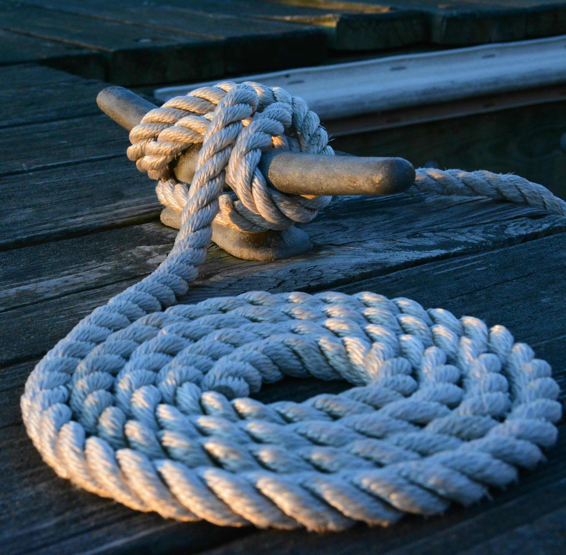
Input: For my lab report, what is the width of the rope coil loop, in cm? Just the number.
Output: 28.6
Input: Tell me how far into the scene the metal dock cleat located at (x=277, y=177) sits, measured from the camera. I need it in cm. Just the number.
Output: 80.4
